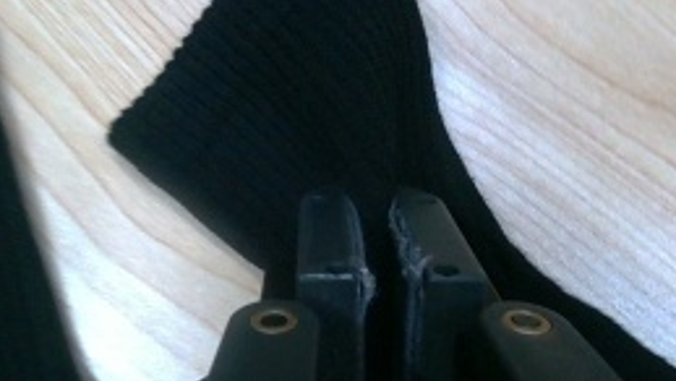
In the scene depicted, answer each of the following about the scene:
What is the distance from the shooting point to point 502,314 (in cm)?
7.3

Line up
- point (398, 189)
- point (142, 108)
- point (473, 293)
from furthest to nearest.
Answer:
point (142, 108) → point (398, 189) → point (473, 293)

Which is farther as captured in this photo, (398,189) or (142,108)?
(142,108)

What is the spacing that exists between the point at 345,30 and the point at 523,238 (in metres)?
0.055

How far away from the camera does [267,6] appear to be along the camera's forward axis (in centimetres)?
10.6

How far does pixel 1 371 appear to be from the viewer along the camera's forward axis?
0.090 meters

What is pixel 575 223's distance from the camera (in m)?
0.121

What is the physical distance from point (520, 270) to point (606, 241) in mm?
25

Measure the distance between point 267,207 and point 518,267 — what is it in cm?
4.9

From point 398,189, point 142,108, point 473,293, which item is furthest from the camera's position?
point 142,108

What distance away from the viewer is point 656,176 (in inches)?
4.86

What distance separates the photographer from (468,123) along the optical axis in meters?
0.125

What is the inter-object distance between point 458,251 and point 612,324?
5.4 cm

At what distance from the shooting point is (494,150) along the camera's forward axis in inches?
4.92

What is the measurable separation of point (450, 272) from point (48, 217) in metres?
0.090

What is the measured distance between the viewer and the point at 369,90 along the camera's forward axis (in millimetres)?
102

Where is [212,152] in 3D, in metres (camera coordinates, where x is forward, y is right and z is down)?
(0.099, -0.022, -0.007)

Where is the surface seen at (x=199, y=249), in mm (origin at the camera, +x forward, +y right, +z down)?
(118, -29, 12)

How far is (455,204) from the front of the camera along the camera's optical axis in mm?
100

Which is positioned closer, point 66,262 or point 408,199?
point 408,199

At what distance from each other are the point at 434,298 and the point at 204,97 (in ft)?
0.181

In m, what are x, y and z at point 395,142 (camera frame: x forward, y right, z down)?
(0.100, 0.010, -0.008)

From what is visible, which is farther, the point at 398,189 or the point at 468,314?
the point at 398,189
